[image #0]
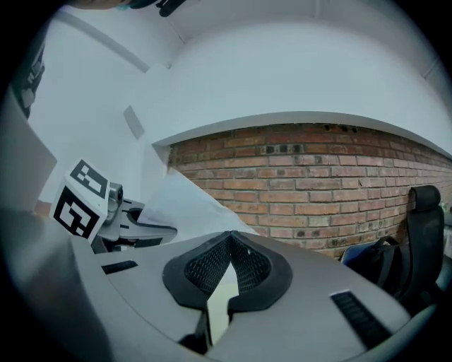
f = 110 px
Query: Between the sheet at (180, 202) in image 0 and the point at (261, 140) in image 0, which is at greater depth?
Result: The point at (261, 140) in image 0.
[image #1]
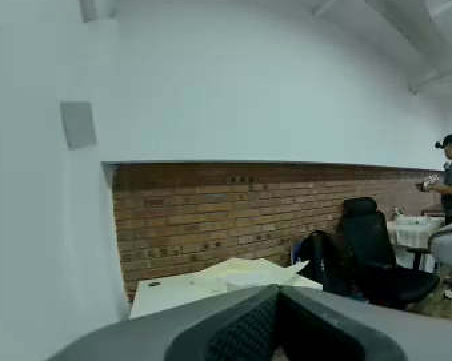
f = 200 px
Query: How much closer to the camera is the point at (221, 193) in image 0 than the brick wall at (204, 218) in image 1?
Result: 0.688 metres.
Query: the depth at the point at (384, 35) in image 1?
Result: About 1.761 metres.
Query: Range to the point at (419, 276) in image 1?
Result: About 0.989 metres.
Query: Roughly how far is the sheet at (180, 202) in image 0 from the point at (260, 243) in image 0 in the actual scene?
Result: About 0.131 metres.
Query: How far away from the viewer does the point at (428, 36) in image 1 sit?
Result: About 1.539 metres.
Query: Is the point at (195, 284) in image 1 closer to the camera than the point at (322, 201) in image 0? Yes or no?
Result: No.
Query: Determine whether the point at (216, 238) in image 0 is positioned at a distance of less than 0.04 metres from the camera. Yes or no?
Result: No.
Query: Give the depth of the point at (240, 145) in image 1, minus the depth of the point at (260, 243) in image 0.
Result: 1.161 metres.
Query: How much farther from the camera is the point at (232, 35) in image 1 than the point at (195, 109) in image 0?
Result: 0.798 metres.
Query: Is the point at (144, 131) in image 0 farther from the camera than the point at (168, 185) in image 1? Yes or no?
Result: No.
